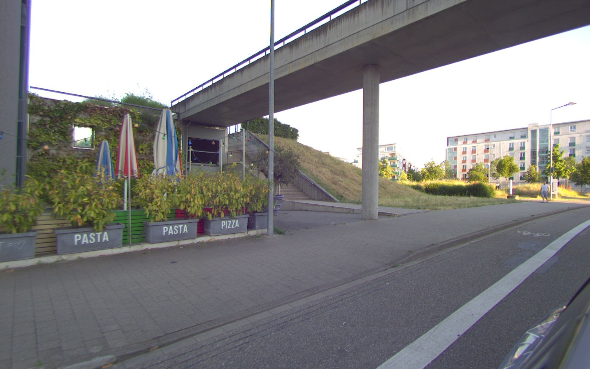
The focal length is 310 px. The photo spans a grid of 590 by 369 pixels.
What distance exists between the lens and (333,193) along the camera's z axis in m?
19.4

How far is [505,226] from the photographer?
990 cm

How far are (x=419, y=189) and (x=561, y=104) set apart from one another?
1411 centimetres

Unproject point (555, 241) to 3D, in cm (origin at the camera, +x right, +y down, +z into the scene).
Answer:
(663, 145, 765)

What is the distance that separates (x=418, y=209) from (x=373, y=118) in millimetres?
5522

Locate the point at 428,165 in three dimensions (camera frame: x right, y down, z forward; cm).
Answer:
(3184, -341, 7067)

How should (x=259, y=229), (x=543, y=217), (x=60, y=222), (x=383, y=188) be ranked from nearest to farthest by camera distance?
(x=60, y=222), (x=259, y=229), (x=543, y=217), (x=383, y=188)

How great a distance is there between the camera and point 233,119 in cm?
2075

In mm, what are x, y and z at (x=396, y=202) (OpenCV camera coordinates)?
(6454, 1255, 18629)

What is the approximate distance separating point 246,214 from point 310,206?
343 inches

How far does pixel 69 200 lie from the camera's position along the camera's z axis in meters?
5.26

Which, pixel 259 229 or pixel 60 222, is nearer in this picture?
pixel 60 222

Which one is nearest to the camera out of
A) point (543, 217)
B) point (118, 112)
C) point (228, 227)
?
point (228, 227)

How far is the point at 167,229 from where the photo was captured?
621cm

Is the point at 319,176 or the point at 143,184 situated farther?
the point at 319,176

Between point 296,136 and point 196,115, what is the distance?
42.3 ft

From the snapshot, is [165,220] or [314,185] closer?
[165,220]

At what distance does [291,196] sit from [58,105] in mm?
13512

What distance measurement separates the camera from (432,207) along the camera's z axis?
15315 millimetres

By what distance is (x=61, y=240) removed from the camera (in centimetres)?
515

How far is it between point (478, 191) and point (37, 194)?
34.9m

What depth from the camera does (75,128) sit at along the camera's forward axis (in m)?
16.7

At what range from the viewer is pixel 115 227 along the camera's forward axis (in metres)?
5.66
